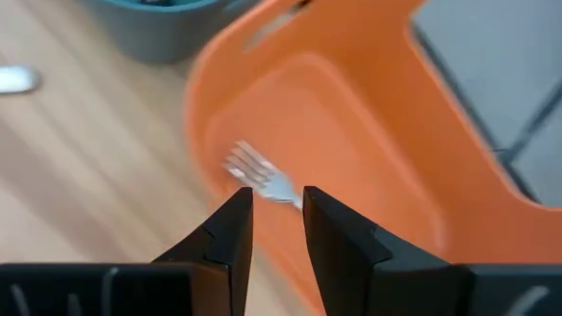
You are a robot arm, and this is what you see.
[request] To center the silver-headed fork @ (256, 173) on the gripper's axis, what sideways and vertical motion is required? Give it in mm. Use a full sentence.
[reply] Aligning the claw with the silver-headed fork @ (256, 173) in the tool frame takes 7 millimetres left and 55 millimetres down.
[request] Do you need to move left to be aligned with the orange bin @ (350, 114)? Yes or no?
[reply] no
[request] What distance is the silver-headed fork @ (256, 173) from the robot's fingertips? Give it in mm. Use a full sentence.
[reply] The distance separating the silver-headed fork @ (256, 173) from the fingertips is 143 millimetres.
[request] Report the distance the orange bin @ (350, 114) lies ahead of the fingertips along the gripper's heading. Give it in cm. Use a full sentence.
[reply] Measured along the approach axis, the fingertips are short of the orange bin @ (350, 114) by 17.8 centimetres.
